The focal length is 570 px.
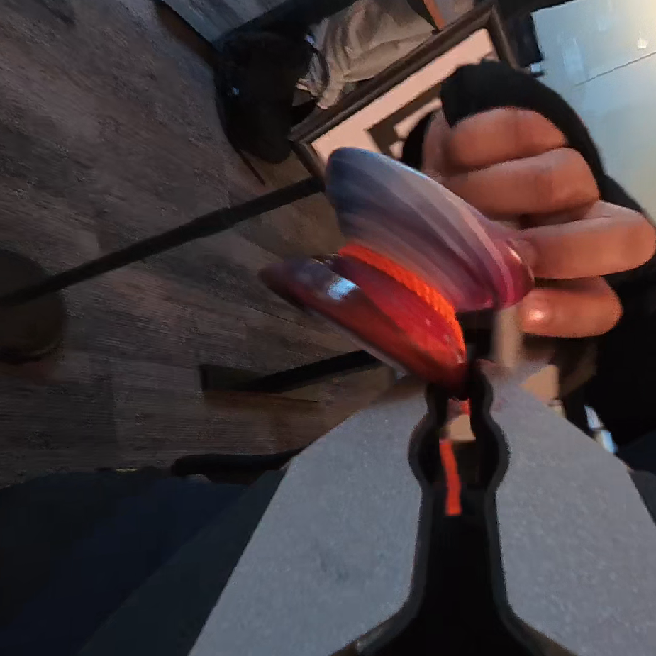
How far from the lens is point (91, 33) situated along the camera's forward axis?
1.84 metres

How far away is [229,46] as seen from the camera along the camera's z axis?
86.48 inches

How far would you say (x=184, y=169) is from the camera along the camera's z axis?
6.502 ft

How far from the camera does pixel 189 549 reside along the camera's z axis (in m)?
0.08

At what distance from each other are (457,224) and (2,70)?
5.547ft

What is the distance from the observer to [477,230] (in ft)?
0.40

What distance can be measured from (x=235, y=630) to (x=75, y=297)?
5.067 ft

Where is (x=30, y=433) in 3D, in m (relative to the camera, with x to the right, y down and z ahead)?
(-0.570, 0.236, 1.324)

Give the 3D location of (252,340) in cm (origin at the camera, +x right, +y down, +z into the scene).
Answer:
(-20.4, 6.2, 199.5)

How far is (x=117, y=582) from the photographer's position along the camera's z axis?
1.171ft

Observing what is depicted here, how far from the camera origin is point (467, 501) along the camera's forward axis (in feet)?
0.93

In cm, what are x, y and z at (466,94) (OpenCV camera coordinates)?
(5.7, -8.7, 22.7)

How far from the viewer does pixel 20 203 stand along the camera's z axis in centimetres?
149.6

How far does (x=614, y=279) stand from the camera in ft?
1.25
